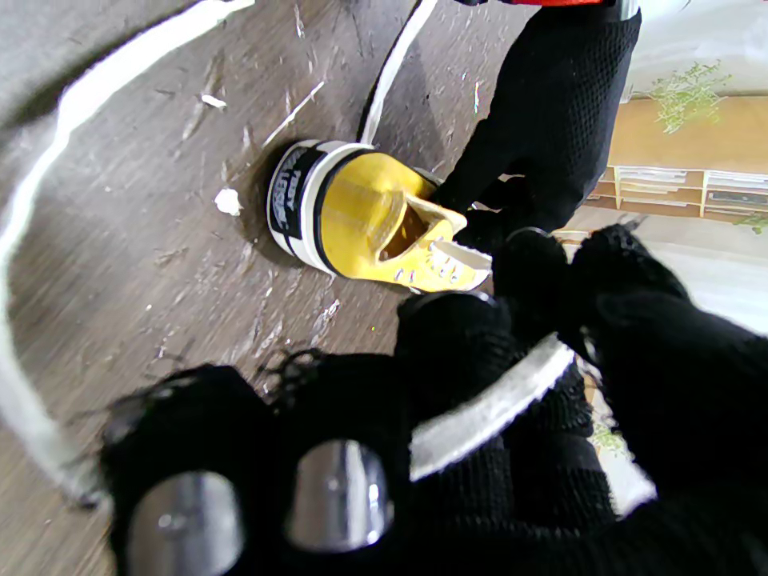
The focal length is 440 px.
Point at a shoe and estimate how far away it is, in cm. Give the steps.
Position in the image: (356, 222)
Opposite edges: (268, 195), (460, 230)
Size in the image = √((460 - 268)² + (230 - 195)²) = 195 px
True size ≈ 10.0 cm
Distance = focal length × true size / size in the image = 440 × 10.0 / 195 = 22.6 cm
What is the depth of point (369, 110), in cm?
28.6
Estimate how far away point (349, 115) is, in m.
0.273
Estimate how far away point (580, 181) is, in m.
0.204
